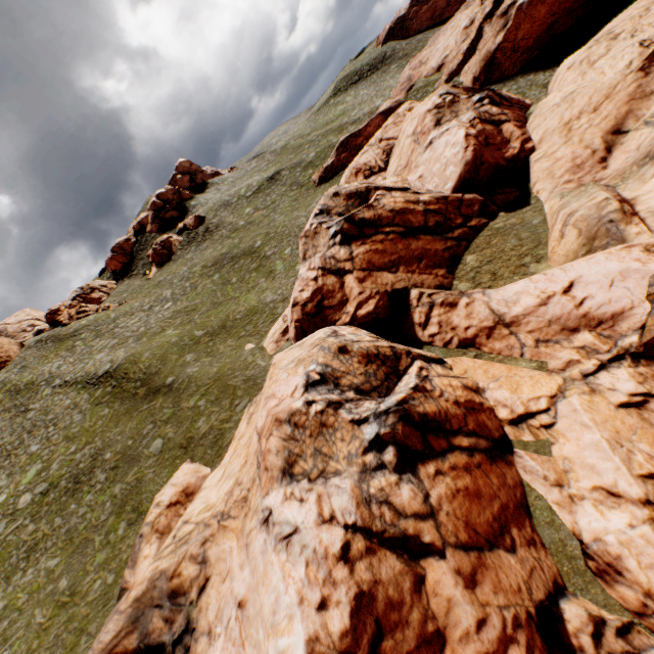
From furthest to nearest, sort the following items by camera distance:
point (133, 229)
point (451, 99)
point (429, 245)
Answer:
1. point (133, 229)
2. point (451, 99)
3. point (429, 245)

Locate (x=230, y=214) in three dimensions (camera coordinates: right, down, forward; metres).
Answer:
(-16.65, -19.47, 56.38)

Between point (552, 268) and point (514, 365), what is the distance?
21.4 feet

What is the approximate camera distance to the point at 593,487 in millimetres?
11141

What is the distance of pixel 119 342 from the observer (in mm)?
40531

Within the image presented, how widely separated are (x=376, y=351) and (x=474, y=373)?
5208 millimetres

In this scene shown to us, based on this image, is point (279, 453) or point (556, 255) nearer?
point (279, 453)

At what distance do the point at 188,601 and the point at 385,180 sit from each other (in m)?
35.0

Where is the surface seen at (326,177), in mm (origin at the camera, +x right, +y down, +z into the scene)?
(-74, -21574, 47125)

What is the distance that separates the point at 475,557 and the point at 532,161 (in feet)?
84.4

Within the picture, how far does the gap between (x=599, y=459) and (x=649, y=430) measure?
2.06 meters

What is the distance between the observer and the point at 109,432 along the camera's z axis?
1143 inches

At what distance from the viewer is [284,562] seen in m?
9.87

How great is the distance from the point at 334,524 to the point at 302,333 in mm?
12923

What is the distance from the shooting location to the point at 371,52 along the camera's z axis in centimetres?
7569

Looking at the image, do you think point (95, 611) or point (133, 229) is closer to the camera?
point (95, 611)

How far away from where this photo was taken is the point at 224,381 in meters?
26.7

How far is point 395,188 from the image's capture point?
25.8 m

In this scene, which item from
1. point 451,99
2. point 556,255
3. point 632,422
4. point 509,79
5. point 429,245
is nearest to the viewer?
point 632,422

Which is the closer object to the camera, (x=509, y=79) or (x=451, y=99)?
(x=451, y=99)

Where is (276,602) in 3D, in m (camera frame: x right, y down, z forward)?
(-1.45, 7.90, 9.38)

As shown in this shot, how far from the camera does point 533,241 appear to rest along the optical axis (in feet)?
65.7

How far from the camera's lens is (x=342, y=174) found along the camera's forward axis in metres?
46.0
